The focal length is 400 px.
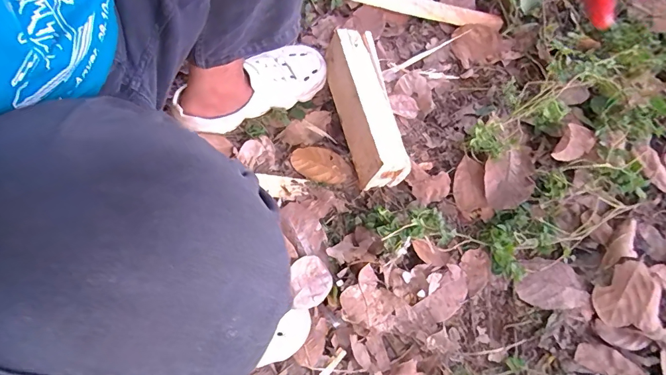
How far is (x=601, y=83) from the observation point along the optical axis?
728mm

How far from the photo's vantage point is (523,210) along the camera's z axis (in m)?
0.663

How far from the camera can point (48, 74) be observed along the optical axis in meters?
0.284

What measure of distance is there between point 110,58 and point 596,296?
72.2cm

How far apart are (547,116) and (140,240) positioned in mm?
735

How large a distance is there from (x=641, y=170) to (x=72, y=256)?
82.0 cm

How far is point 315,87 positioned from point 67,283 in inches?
24.12

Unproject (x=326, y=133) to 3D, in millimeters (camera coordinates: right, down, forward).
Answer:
(-12, -100, 725)

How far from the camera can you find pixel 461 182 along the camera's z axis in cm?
69.4

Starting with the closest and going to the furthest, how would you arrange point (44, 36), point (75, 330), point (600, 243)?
1. point (75, 330)
2. point (44, 36)
3. point (600, 243)

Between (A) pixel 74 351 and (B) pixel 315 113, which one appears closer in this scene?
(A) pixel 74 351

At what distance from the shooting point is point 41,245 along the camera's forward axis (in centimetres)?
16.3

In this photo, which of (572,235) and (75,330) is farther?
(572,235)

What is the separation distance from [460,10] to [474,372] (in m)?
0.681

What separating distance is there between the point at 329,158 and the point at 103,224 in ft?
1.830

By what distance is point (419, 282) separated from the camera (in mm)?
613

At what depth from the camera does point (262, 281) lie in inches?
7.60

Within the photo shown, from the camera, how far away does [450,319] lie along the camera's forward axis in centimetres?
61.3

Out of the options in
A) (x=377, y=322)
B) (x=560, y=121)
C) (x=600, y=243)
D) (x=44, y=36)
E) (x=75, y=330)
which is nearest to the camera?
(x=75, y=330)

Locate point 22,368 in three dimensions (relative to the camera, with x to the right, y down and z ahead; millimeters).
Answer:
(-132, 77, 173)

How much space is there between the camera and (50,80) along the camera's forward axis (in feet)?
0.948

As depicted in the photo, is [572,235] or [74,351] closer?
[74,351]

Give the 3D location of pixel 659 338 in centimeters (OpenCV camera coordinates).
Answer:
(46.8, 21.5, 59.2)
